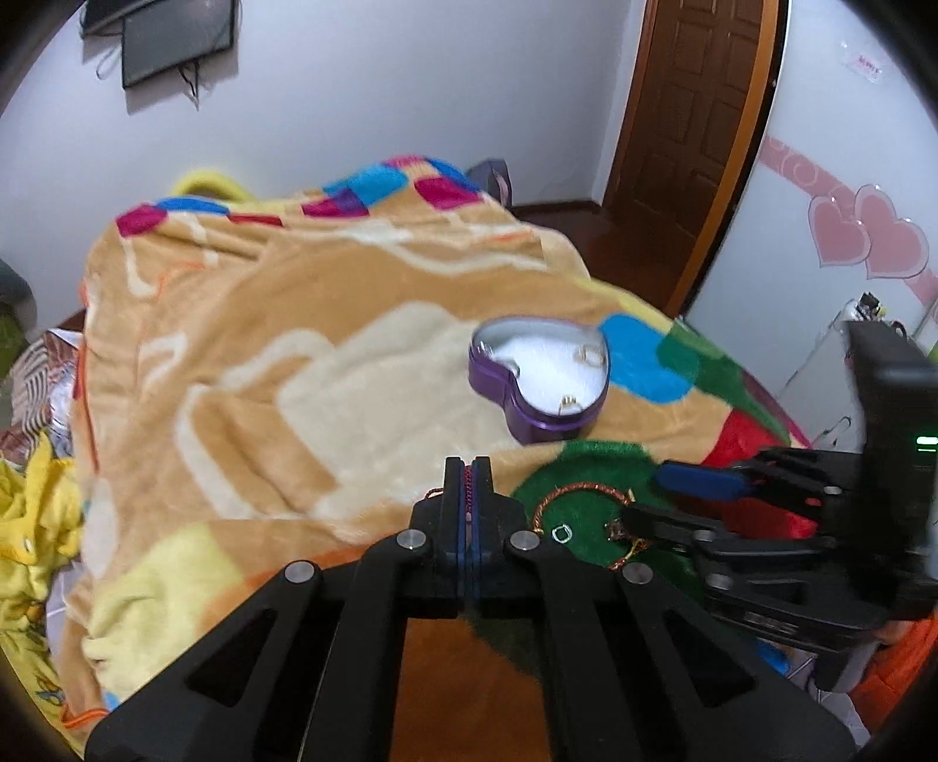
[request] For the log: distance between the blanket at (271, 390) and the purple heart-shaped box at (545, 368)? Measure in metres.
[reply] Straight line: 0.195m.
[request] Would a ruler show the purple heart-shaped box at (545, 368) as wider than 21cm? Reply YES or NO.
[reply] NO
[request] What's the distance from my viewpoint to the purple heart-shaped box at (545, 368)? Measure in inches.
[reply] Somewhere near 9.6in.
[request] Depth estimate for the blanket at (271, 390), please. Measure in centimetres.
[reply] Roughly 23.0cm.
